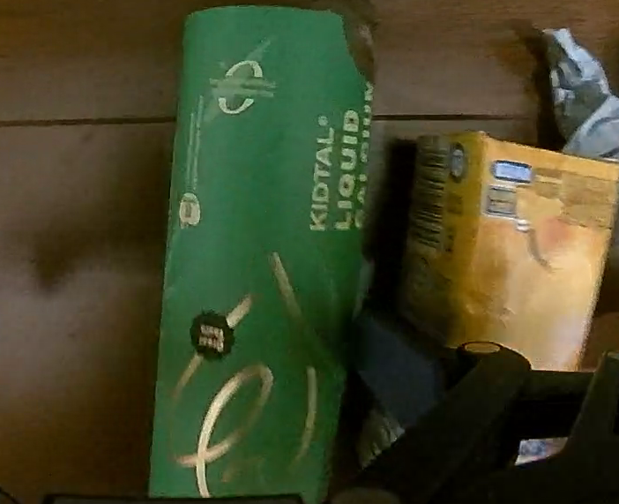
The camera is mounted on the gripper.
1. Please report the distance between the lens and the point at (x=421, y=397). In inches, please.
Approximately 4.5 in
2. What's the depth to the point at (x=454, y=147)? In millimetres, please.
Approximately 165 mm
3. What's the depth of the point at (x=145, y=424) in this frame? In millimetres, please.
Approximately 194 mm
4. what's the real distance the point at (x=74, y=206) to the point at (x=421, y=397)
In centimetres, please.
Approximately 11.7 cm
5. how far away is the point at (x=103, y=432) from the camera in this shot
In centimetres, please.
Approximately 19.3 cm
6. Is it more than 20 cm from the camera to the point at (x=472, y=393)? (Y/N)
N
